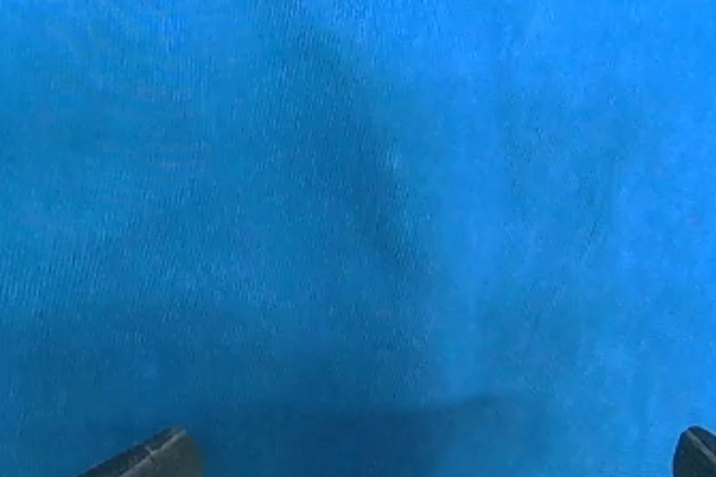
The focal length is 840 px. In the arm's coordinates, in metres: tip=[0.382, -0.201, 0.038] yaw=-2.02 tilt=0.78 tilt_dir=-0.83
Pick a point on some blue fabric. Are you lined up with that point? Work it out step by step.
Blue fabric: pixel (434, 163)
Spot straight below the gripper: (400, 423)
Offset right in the picture ≈ 0.007 m
Offset up in the picture ≈ 0.051 m
Picture right, in the arm's axes = (cos(yaw), sin(yaw)) = (cos(-2.02), sin(-2.02)) = (-0.434, -0.901)
Picture up, in the arm's axes = (-sin(yaw), cos(yaw)) = (0.901, -0.434)
Move = offset right · picture right + offset up · picture up = 0.007 · (-0.434, -0.901) + 0.051 · (0.901, -0.434) = (0.043, -0.028) m
Target = tip + move = (0.382, -0.201) + (0.043, -0.028) = (0.425, -0.229) m
Distance to move = √(0.043² + (-0.028)²) = 0.051 m
Lined up (within 0.02 m)? 0.051 ≥ 0.02, so no
